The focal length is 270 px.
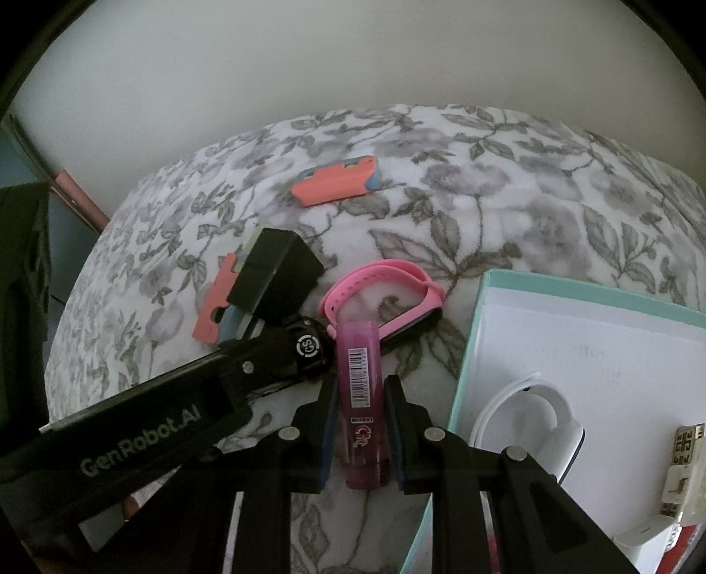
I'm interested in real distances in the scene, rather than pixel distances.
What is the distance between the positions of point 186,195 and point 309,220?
0.877ft

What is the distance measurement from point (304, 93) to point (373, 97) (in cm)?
10.9

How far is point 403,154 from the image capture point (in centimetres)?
21.3

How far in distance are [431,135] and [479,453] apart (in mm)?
265

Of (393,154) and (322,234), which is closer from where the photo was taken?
(322,234)

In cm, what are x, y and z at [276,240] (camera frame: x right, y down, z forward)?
(-4.7, -4.1, 14.8)

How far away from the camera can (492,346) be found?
12.5 centimetres

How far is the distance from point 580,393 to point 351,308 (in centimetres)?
13.9

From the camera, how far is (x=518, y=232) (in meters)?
0.15

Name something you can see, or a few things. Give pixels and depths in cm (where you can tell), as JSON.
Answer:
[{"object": "pink silicone wristband", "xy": [388, 287], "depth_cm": 15.9}, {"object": "plain pale wall", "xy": [353, 58]}, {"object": "barcode label", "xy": [360, 398], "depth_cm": 11.5}]

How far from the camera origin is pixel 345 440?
0.11 m

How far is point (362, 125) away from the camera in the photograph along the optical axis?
0.848 feet

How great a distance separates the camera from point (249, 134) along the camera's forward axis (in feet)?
1.17

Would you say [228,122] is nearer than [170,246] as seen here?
No

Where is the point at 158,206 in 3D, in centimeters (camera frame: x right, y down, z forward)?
(-35.0, -18.3, 35.5)

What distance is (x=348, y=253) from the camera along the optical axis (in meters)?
0.18

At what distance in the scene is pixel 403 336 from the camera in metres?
0.14

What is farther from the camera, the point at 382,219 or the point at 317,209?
the point at 317,209
